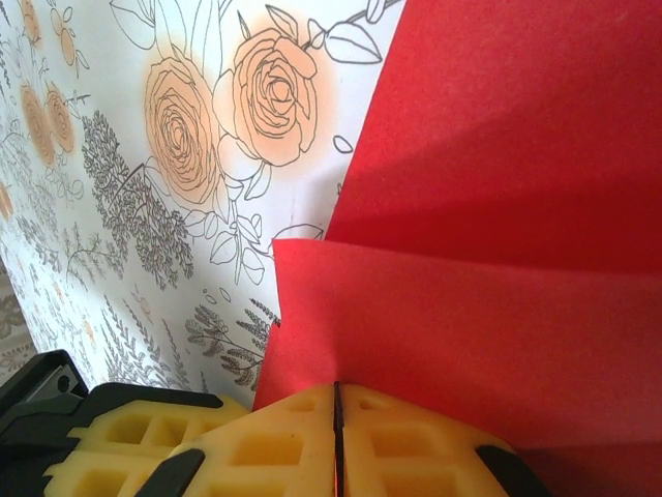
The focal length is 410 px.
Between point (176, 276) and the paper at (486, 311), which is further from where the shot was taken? point (176, 276)
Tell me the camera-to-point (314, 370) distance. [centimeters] 9.7
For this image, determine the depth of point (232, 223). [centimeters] 10.5
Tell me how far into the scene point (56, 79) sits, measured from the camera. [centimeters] 16.4
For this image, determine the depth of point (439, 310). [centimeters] 6.8
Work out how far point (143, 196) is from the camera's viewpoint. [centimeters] 13.9
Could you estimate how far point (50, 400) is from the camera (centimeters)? 11.5
